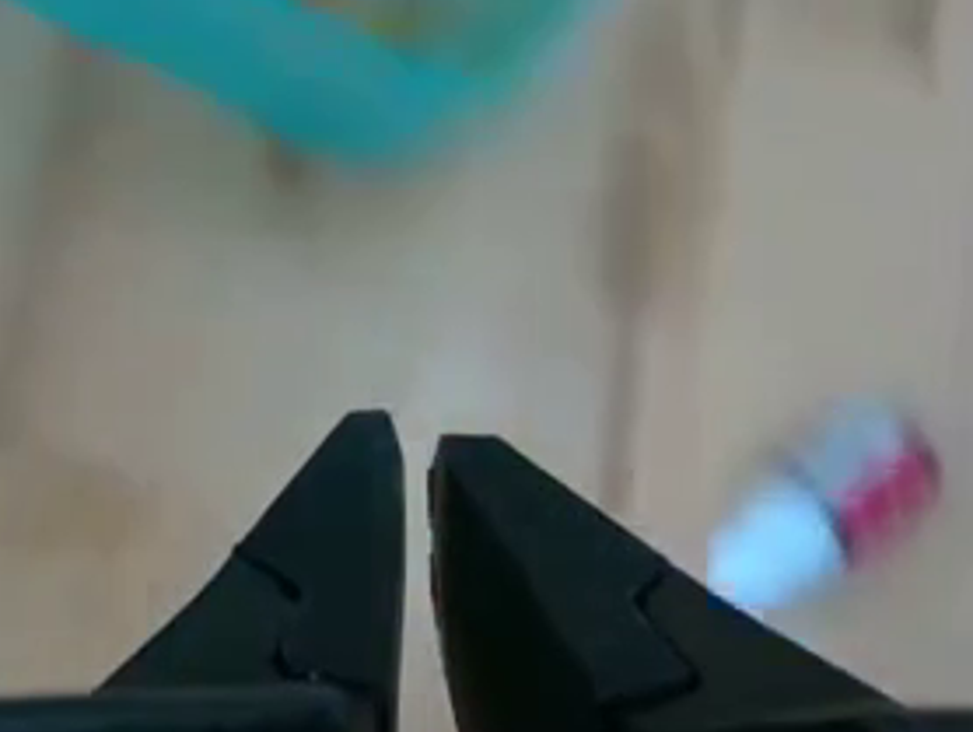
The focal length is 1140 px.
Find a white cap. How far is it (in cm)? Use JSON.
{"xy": [778, 551], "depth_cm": 19.2}
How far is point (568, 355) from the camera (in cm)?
21.1
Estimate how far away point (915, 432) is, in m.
0.214
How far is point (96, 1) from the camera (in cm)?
19.4
